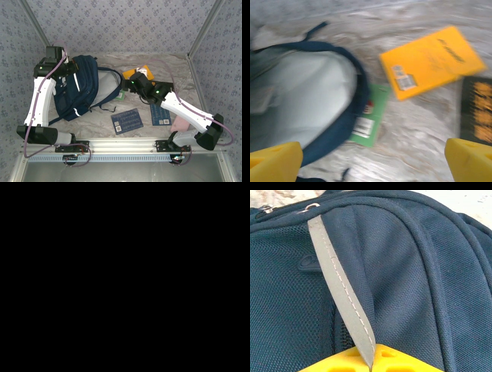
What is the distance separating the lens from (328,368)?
0.069 m

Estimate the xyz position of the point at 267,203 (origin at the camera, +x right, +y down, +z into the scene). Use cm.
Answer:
(-20.4, -15.3, 38.5)

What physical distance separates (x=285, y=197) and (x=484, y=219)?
57.6cm

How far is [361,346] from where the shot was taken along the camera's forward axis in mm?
73

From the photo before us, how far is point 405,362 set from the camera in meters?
0.073

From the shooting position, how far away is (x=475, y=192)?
0.583 metres

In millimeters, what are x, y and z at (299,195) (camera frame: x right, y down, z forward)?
(-152, -182, 415)

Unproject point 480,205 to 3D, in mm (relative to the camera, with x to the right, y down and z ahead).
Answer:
(342, -237, 629)

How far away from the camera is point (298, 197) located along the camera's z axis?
0.413 meters

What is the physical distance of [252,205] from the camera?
0.374m

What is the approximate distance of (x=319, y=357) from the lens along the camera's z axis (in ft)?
0.326

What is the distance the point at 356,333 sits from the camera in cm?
7.4

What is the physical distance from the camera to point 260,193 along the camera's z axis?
384mm
